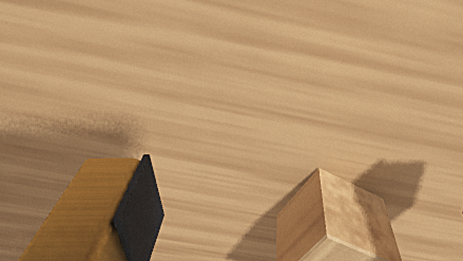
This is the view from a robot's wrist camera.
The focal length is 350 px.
**Question:** From the wrist camera view, how far is the spot at (421, 236) from the fingertips? Answer in a sentence.
**Answer:** That's about 0.069m.

**Question:** how much left or right till im lined up with the cube
Tell me briefly.
**Answer:** Best guess: 0.006m to the right.

